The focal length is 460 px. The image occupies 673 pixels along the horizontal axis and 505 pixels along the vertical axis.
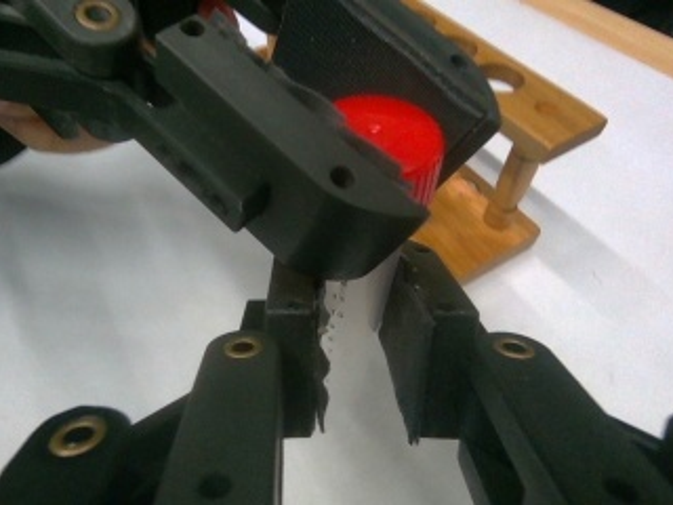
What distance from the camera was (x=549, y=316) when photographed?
23.7cm

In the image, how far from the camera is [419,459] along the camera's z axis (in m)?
0.193

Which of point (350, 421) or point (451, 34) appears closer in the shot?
point (350, 421)

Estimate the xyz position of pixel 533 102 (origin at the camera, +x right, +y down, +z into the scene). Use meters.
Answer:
(0.084, -0.065, 0.201)

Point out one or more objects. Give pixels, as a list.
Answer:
- cap (402, 131)
- clear tube (356, 301)

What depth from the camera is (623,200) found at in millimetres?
287

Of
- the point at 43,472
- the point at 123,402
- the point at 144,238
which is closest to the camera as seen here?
the point at 43,472

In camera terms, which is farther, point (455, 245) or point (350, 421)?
point (455, 245)

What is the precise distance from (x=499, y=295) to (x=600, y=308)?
5.0cm

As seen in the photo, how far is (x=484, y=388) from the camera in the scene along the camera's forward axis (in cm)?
6.9

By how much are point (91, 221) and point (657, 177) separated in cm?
34.9

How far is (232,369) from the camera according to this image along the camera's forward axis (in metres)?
0.066

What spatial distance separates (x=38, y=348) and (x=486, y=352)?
8.68 inches

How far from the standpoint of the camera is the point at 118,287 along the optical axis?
0.770 ft

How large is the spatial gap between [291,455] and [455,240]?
5.24 inches

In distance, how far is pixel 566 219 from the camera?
10.89 inches

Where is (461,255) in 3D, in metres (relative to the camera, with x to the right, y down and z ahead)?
(0.063, 0.002, 0.239)

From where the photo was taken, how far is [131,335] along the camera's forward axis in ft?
0.717
